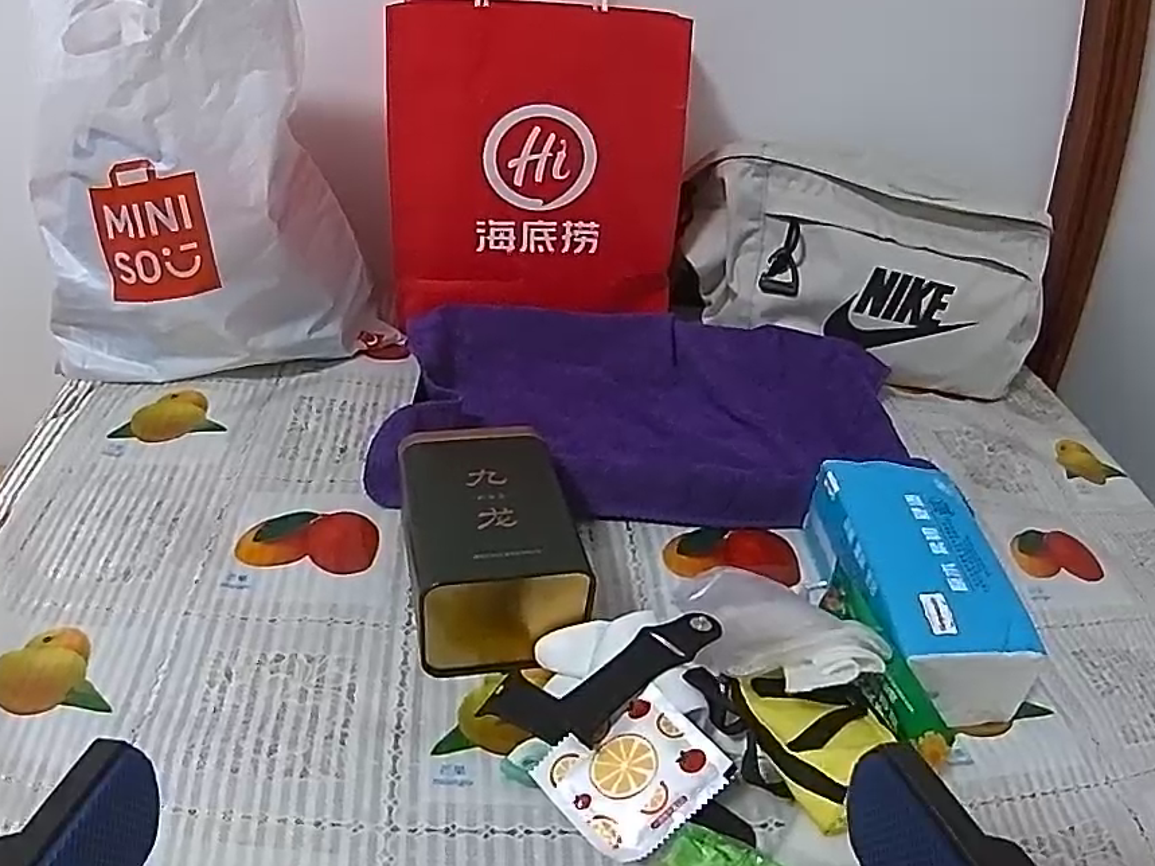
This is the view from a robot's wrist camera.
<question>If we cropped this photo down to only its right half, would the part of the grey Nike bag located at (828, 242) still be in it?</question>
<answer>yes</answer>
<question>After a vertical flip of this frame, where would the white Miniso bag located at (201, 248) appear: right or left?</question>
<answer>left</answer>
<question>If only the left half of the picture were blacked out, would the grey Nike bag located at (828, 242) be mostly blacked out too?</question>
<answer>no</answer>
